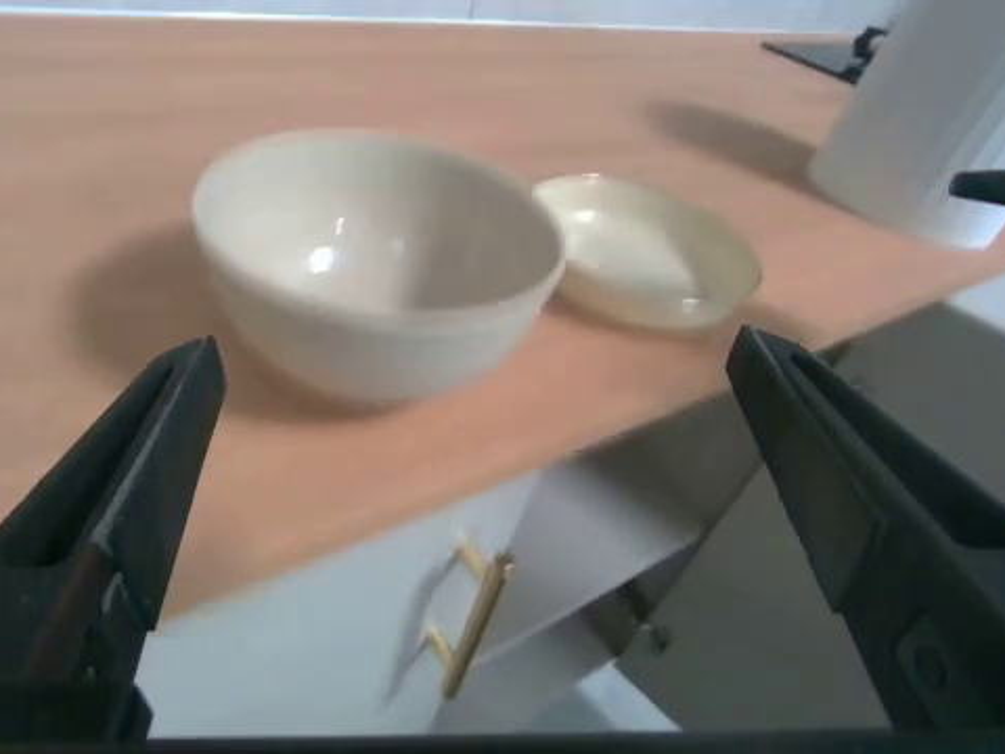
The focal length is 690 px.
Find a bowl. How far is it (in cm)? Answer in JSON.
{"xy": [380, 256], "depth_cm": 32.8}
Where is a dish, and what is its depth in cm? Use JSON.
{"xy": [652, 248], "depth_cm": 44.2}
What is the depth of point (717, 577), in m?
0.734
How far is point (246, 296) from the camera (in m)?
0.235
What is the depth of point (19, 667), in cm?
6.6
